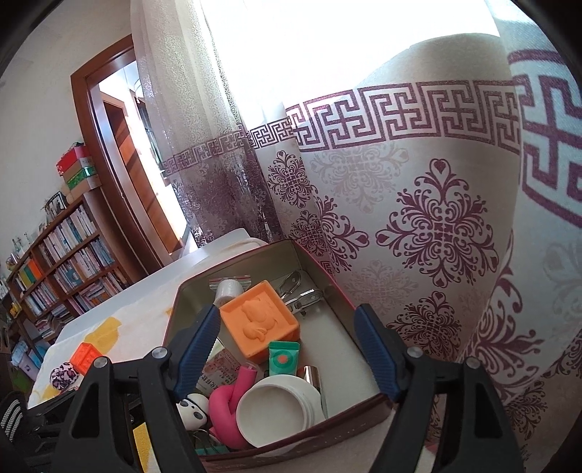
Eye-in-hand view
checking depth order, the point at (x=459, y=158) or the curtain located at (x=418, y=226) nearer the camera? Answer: The point at (x=459, y=158)
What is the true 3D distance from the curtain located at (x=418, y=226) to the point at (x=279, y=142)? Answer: 35.9 centimeters
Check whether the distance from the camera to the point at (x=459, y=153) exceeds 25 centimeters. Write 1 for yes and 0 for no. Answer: 0
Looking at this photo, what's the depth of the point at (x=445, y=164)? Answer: 14.7 centimeters
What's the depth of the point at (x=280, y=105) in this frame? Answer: 39.5 centimeters
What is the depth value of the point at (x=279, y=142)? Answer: 44.8 centimeters
